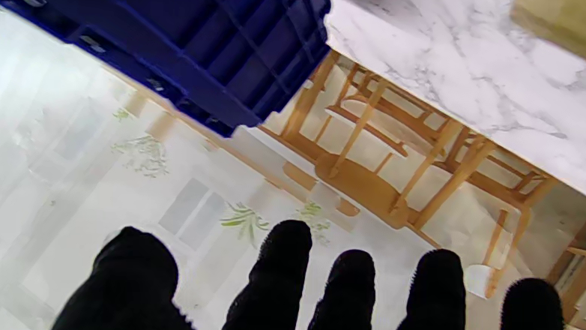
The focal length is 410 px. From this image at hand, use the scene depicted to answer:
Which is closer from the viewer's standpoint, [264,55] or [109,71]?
[264,55]

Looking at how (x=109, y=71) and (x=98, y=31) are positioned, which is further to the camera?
(x=109, y=71)

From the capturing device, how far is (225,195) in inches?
26.82

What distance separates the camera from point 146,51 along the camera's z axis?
18.2cm

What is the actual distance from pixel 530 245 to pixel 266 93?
546mm

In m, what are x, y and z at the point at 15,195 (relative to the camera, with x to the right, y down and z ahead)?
(-0.457, 0.051, 0.690)

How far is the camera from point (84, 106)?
0.713 metres

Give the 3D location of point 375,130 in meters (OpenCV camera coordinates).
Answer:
(0.138, -0.055, 0.675)

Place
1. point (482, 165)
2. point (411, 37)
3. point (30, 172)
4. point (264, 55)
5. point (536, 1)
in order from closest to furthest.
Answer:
point (536, 1) → point (264, 55) → point (411, 37) → point (482, 165) → point (30, 172)

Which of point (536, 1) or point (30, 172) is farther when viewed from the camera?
point (30, 172)

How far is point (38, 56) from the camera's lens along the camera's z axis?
0.693 m

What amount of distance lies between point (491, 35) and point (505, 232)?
469 millimetres

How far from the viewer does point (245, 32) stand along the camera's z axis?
212mm

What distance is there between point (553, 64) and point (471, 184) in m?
0.437

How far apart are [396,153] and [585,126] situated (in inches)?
15.83

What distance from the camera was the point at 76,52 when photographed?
27.29 inches

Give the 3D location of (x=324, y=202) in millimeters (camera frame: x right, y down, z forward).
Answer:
(52, 63, 672)

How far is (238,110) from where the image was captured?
0.266m

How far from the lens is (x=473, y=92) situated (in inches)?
13.26

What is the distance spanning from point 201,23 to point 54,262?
627mm

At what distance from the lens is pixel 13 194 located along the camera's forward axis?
2.267ft

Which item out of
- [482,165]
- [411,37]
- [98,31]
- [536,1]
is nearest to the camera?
[536,1]

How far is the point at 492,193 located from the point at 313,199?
0.935 ft
